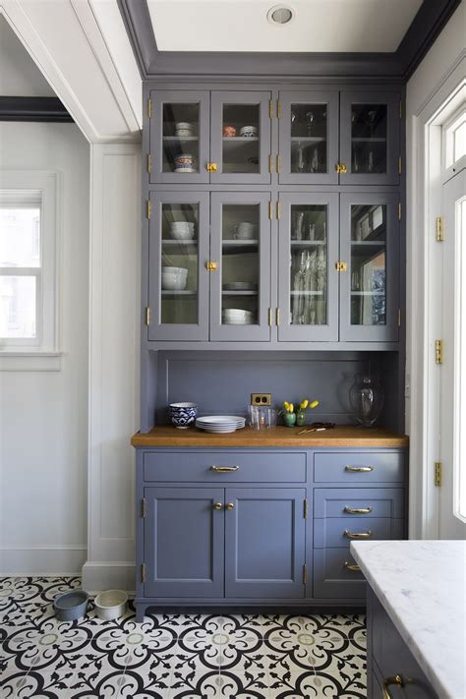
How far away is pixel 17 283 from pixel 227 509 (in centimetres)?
188

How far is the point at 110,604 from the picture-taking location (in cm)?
213

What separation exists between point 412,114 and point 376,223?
55 centimetres

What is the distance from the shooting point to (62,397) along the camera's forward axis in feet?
8.24

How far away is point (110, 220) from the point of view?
2297 mm

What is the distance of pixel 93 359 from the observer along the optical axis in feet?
7.54

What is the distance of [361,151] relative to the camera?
6.99ft

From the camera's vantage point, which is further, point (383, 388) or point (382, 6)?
point (383, 388)

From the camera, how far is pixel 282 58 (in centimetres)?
203

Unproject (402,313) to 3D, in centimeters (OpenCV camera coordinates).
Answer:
(88, -19, 210)

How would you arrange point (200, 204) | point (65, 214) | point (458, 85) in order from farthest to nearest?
1. point (65, 214)
2. point (200, 204)
3. point (458, 85)

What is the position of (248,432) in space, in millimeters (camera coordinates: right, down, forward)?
(82, 446, 2176)

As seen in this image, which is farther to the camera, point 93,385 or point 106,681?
point 93,385

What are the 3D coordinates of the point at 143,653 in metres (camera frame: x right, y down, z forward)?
(-0.41, 1.37, 1.82)

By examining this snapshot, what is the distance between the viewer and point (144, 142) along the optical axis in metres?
2.09

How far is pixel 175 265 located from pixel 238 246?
35 cm

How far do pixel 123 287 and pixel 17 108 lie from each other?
128 cm

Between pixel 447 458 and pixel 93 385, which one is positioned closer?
pixel 447 458

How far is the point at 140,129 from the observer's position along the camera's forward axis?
217 cm

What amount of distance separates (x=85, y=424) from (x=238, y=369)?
1.02m

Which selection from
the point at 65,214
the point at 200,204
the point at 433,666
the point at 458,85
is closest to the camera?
the point at 433,666

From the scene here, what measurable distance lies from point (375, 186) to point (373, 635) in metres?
1.97

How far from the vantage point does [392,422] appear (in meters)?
2.22
